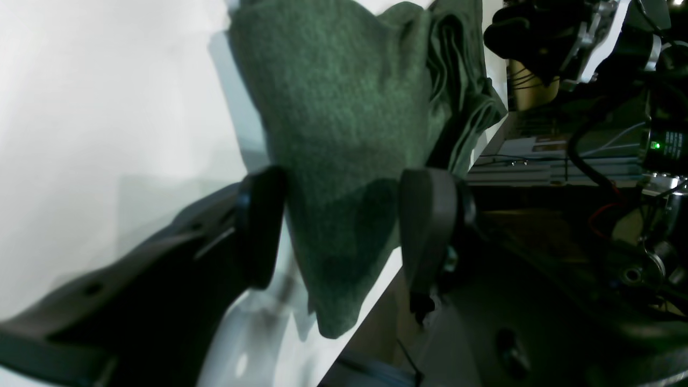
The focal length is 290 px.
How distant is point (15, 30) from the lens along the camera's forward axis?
0.206 feet
